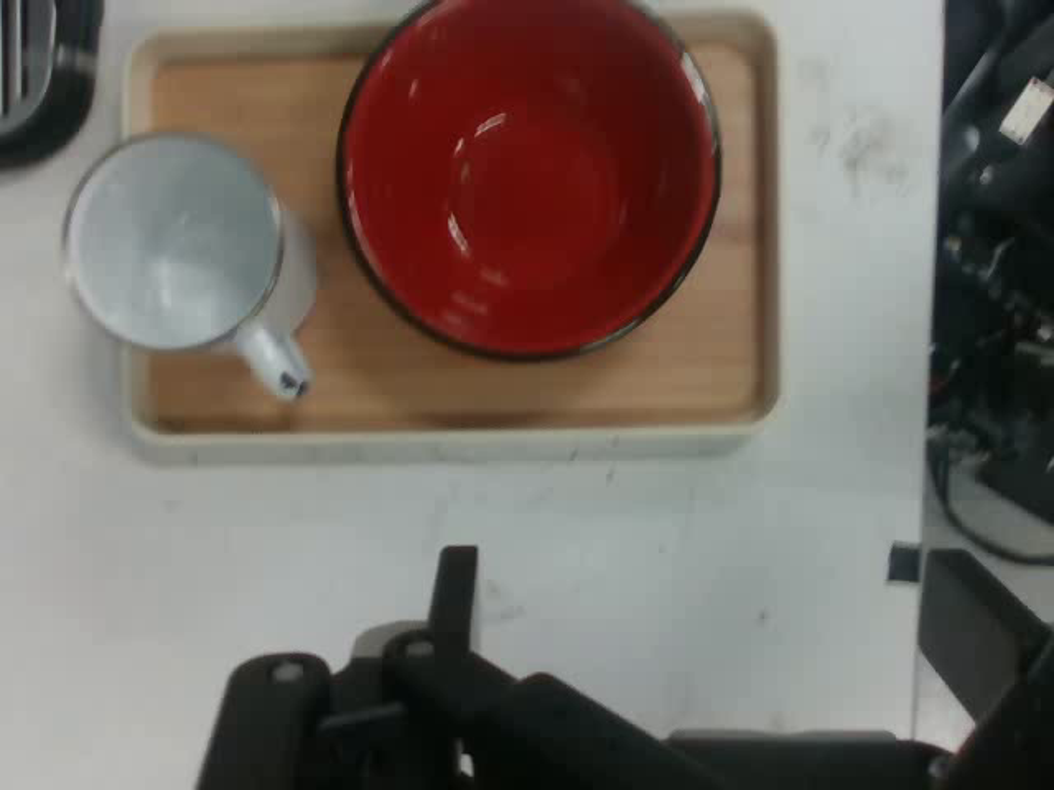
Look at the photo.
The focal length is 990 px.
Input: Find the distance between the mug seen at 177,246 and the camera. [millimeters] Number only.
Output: 410
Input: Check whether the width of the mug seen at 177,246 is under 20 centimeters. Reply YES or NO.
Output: YES
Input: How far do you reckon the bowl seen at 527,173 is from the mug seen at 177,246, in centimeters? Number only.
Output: 15.9
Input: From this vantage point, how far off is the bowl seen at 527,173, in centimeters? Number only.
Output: 46.4
